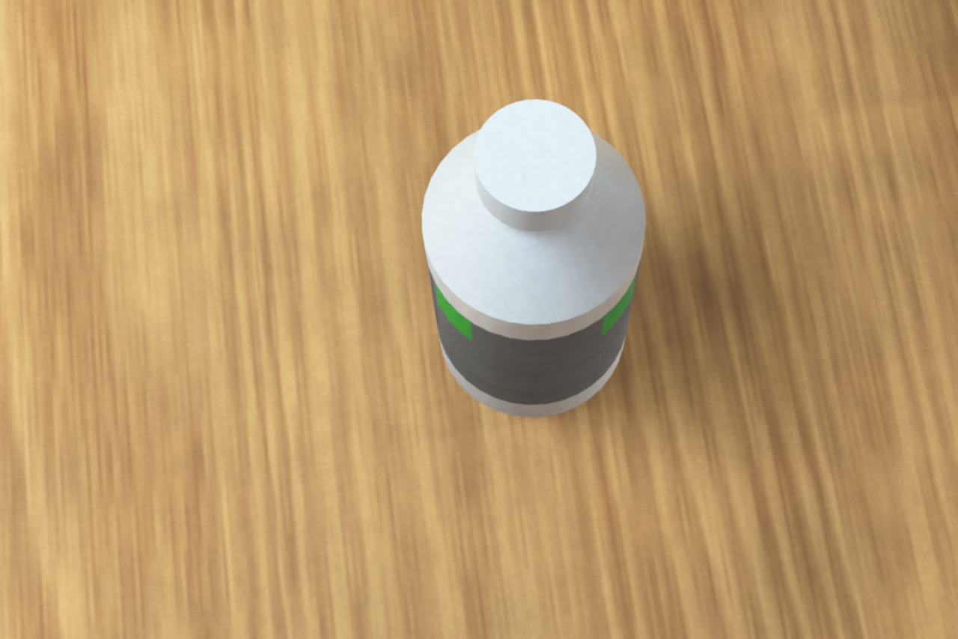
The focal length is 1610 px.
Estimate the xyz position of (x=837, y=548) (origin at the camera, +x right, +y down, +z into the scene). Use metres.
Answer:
(0.110, 0.071, 0.497)

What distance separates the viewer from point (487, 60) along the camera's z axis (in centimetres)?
55.4

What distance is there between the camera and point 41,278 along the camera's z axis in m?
0.53

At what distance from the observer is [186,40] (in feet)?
1.83

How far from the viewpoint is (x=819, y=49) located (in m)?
0.55

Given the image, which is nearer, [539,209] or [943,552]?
[539,209]

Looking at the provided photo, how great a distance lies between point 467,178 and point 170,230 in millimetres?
156

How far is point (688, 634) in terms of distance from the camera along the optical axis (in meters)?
0.49

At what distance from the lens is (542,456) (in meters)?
0.51

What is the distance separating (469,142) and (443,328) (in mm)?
66

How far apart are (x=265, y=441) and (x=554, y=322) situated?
0.427 ft

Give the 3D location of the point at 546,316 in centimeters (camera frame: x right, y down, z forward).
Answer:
(1.8, -0.1, 42.2)

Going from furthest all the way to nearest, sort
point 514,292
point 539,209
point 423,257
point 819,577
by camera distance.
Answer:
point 423,257, point 819,577, point 514,292, point 539,209

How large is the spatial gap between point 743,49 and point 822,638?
7.89 inches

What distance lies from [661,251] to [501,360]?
0.310 feet

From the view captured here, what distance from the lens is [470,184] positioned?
41.4 cm

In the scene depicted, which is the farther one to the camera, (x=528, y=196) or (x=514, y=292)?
(x=514, y=292)

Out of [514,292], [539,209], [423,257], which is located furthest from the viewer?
[423,257]

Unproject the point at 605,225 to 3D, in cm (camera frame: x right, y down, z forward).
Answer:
(3.3, -2.4, 41.6)

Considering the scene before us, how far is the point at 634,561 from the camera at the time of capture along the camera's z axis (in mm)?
497

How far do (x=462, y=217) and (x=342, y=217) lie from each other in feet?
0.42

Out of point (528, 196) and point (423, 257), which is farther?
point (423, 257)

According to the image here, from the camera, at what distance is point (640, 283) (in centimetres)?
52.6
